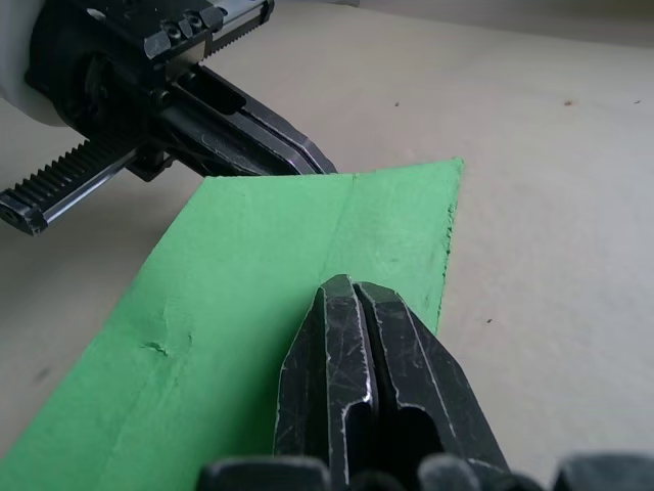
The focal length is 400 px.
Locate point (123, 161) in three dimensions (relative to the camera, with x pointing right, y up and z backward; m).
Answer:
(-0.062, 0.025, -0.121)

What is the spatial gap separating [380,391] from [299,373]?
0.043 feet

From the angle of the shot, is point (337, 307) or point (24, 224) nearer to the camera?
point (337, 307)

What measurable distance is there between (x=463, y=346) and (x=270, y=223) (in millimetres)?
65

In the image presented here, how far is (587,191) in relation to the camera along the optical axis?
143mm

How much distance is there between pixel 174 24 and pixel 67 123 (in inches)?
1.89

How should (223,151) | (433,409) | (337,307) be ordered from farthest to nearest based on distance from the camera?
(223,151), (337,307), (433,409)

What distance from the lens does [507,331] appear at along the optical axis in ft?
0.362

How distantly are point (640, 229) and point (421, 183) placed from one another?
0.073m

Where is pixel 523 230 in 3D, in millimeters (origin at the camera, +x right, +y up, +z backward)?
(67, 4, -135)

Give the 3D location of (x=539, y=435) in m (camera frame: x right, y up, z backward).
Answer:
(0.050, -0.045, -0.092)

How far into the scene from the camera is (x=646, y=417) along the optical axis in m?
0.091

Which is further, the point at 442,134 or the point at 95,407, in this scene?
the point at 442,134

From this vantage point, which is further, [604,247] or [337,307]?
[604,247]

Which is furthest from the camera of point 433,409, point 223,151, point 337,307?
point 223,151

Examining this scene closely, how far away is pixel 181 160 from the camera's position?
0.440ft

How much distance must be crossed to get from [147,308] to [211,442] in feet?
0.130

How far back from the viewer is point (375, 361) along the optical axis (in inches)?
2.64

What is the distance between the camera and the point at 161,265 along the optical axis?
0.114 m

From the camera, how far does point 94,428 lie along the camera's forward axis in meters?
0.089

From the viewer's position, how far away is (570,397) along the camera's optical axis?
9.6 cm

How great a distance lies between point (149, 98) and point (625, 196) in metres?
0.162

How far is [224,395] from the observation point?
9.5 cm
